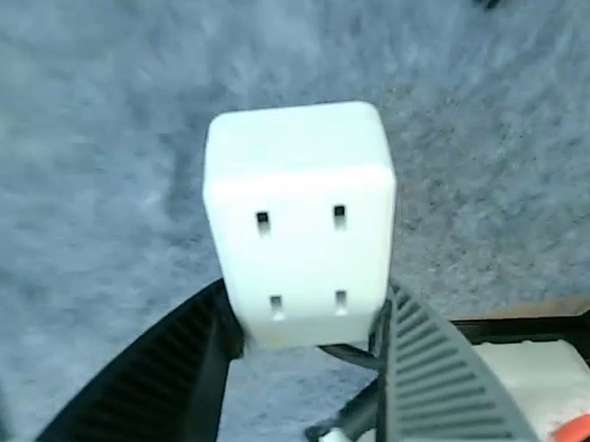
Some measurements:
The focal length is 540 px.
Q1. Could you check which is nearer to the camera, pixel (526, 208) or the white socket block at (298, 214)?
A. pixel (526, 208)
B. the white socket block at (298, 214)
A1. B.

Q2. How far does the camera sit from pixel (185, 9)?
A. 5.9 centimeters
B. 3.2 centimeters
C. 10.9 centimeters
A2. C.

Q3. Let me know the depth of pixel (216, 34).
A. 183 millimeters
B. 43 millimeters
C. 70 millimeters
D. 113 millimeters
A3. D.

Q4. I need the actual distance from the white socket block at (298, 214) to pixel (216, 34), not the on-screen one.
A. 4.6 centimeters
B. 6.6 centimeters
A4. A.

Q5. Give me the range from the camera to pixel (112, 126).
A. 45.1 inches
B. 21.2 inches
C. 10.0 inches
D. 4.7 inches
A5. D.

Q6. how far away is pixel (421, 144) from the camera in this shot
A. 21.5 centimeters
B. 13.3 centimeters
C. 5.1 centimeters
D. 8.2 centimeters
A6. B.

